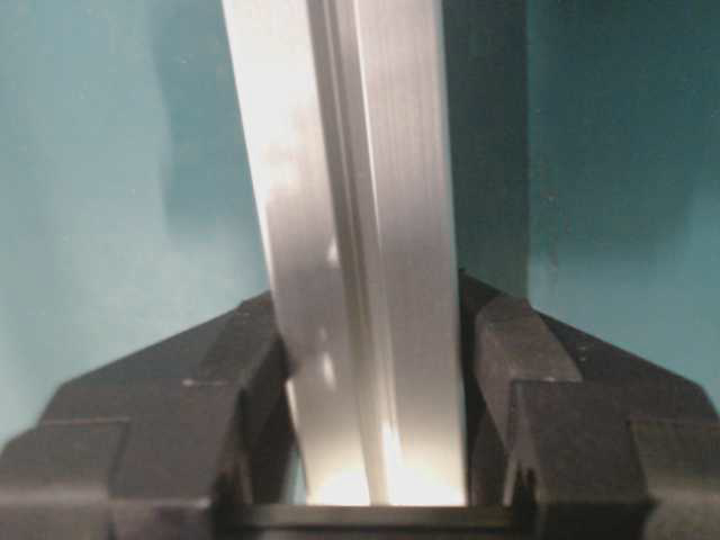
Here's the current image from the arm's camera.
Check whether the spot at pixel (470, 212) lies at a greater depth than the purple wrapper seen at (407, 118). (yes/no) No purple wrapper visible
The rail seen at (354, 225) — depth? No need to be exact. About 11 cm
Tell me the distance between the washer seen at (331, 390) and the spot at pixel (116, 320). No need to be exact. No washer in view
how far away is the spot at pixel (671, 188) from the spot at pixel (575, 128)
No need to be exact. About 3 cm
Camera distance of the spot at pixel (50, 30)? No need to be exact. About 15 cm
